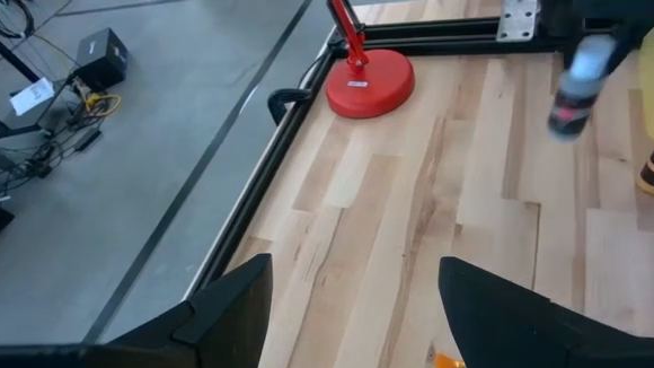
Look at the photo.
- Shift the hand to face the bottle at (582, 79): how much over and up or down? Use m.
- right 0.210 m; up 0.052 m
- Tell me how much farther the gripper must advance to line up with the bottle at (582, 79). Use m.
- 0.231 m
